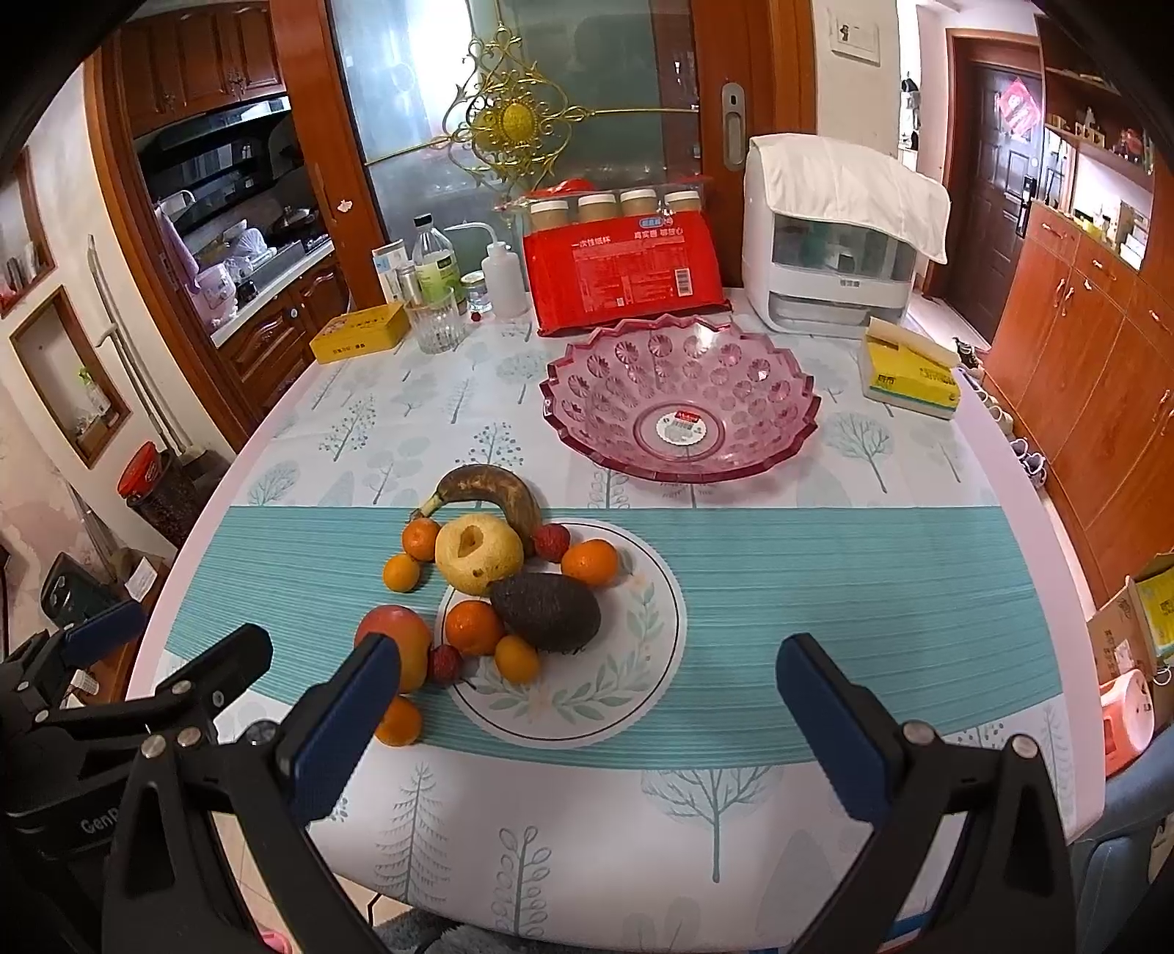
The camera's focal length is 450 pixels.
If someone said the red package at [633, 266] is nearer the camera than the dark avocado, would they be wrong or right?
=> Wrong
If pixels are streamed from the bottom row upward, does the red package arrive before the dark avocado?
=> No
